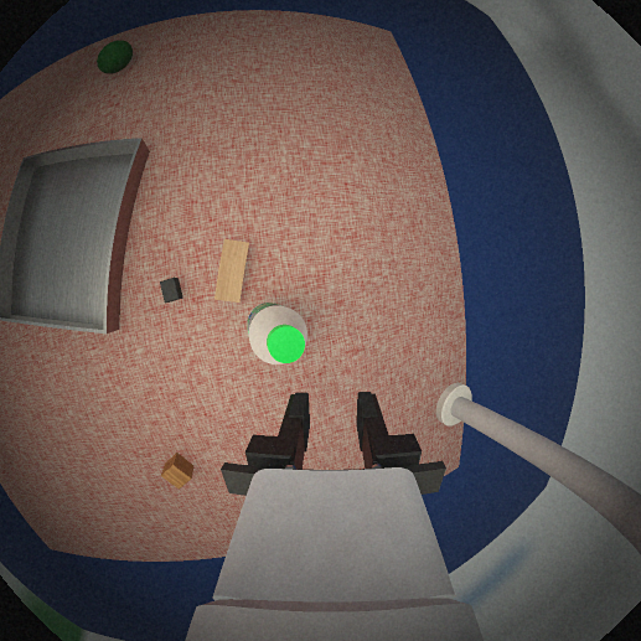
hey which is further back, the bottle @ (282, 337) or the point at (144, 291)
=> point at (144, 291)
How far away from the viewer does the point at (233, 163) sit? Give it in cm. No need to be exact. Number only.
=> 30
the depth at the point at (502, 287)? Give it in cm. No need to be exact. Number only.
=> 153
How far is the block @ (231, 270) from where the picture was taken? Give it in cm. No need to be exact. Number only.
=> 30
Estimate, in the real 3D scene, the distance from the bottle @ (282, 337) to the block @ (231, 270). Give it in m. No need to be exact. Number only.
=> 0.15
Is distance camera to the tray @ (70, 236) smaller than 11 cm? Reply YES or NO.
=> NO
